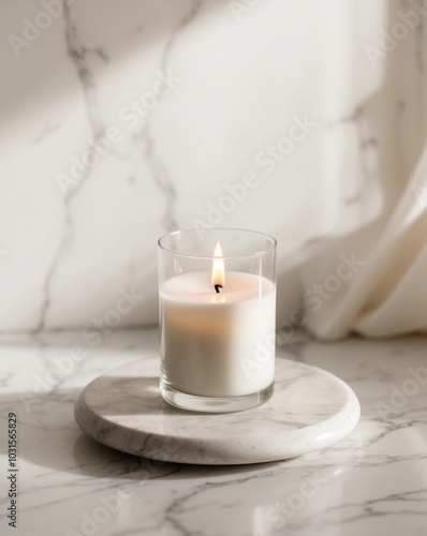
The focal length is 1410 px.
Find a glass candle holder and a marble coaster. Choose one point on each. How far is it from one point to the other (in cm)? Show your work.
Glass candle holder: at (217, 318), depth ≈ 88.5 cm
Marble coaster: at (217, 435), depth ≈ 85.5 cm
Gap across the image ≈ 7.0 cm
Depth gap = 88.5 − 85.5 = 3.0 cm
Distance = √(gap across the image² + depth gap²) = √(7.0² + 3.0²) = 7.6 cm
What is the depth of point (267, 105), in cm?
107.8
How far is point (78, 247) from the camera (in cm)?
108.3
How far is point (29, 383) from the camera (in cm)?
100.0
